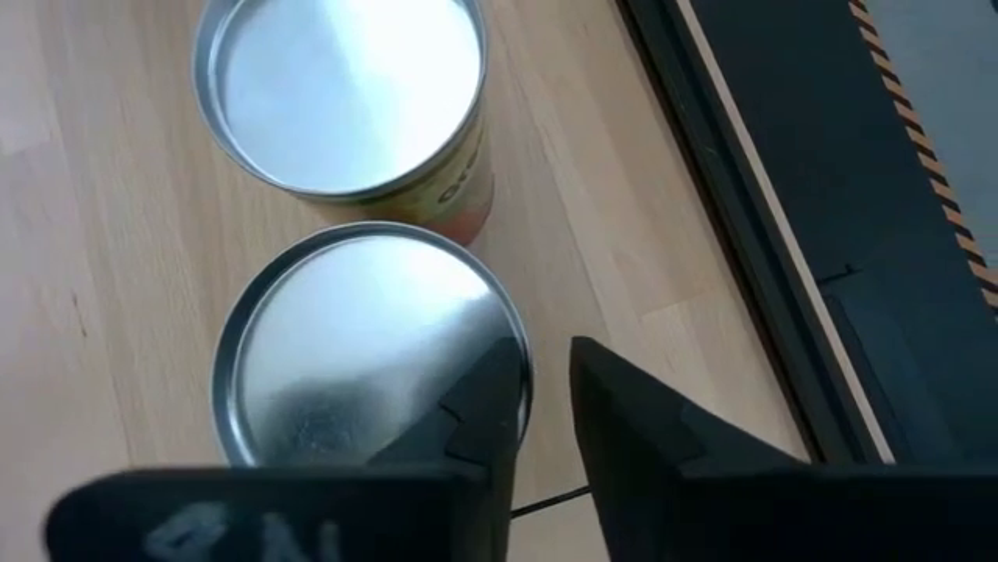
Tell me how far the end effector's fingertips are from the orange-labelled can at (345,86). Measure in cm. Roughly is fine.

approx. 7cm

